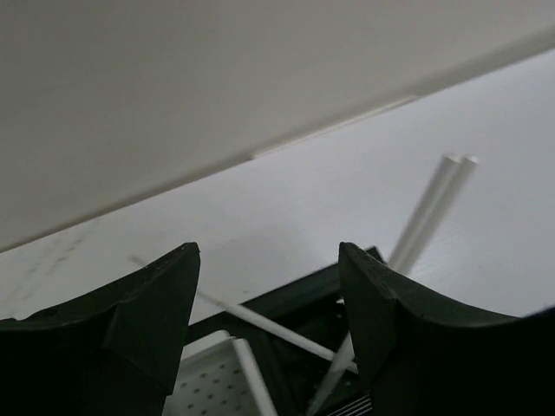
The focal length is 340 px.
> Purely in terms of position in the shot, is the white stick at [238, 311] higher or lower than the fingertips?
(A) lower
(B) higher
(A)
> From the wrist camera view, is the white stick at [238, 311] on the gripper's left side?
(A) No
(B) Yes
(B)
